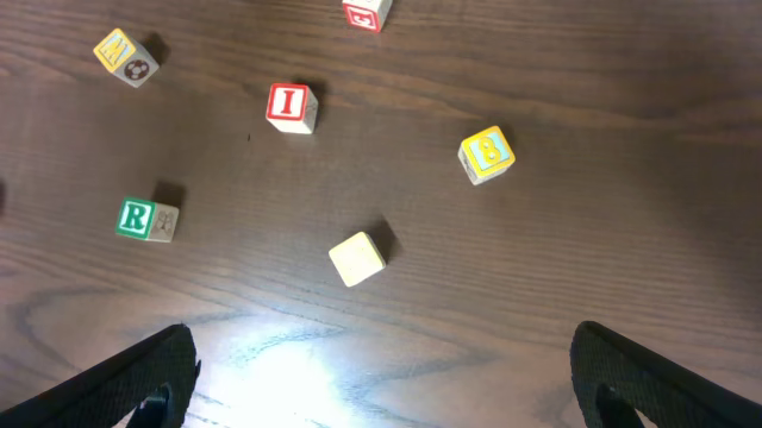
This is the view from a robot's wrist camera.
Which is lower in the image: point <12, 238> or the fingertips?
The fingertips.
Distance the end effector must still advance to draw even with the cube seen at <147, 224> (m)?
0.19 metres.
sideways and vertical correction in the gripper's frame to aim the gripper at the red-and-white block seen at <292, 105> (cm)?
Left 7 centimetres, then up 2 centimetres.
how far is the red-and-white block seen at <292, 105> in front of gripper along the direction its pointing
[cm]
23 centimetres.
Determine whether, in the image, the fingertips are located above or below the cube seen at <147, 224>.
Below.
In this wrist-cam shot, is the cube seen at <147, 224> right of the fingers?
No.
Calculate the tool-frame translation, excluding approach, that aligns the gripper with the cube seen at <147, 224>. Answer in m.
Left 0.18 metres, then down 0.06 metres.
